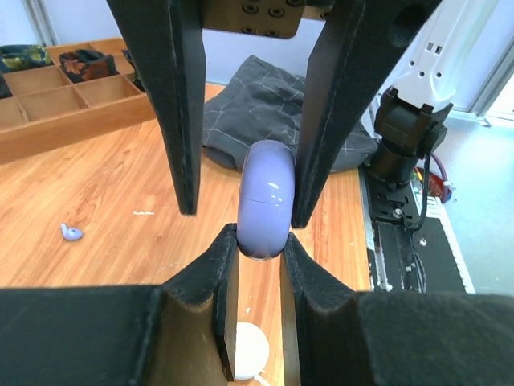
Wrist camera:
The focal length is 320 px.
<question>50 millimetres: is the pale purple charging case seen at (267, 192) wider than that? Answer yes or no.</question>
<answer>no</answer>
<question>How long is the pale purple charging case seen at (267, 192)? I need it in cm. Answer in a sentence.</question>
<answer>Measured along its longest side, the pale purple charging case seen at (267, 192) is about 4.5 centimetres.</answer>
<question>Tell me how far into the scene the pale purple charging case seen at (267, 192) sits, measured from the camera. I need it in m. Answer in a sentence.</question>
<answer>From the viewpoint of this photo, the pale purple charging case seen at (267, 192) is 0.110 metres away.</answer>
